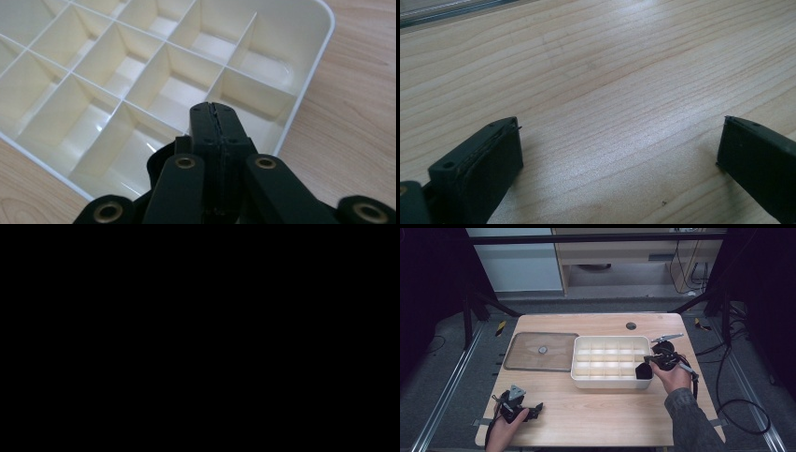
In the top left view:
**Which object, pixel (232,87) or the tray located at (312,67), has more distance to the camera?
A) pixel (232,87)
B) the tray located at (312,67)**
A) pixel (232,87)

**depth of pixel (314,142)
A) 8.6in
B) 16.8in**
A) 8.6in

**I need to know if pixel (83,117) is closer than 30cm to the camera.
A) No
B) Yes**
B) Yes

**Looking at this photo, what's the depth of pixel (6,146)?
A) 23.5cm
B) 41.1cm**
A) 23.5cm

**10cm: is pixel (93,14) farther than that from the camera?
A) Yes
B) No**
A) Yes

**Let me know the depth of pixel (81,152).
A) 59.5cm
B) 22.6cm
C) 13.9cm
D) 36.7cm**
B) 22.6cm

